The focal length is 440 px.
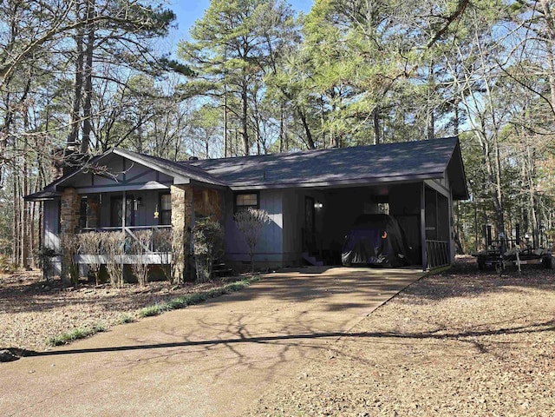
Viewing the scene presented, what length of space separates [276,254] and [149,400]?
957cm

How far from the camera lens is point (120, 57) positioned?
12141 millimetres

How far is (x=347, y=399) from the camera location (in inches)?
137

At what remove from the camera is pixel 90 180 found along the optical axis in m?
13.2

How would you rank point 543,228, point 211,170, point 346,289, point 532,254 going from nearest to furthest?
1. point 346,289
2. point 532,254
3. point 211,170
4. point 543,228

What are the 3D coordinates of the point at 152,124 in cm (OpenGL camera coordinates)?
(-810, 541, -2817)

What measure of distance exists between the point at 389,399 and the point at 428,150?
1114cm

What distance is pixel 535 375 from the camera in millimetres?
3859

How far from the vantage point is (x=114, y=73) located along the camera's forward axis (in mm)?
20062

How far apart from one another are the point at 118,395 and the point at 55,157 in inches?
217

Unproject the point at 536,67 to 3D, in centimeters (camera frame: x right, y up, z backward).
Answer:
(502, 273, -845)

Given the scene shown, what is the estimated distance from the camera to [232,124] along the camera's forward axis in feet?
103

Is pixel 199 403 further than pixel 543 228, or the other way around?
pixel 543 228

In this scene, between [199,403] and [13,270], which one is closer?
[199,403]

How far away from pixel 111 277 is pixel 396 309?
322 inches

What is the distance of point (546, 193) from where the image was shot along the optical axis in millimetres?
19047

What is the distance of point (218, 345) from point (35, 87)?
16447 mm

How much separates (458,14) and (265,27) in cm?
2052

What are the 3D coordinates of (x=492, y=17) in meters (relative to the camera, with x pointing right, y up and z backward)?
(4.17, 3.70, -8.46)

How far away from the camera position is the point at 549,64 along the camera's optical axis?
8.39 m

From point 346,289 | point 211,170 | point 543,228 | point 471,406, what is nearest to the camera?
point 471,406

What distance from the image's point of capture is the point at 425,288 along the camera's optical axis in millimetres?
9047

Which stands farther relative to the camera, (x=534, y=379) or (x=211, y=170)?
(x=211, y=170)
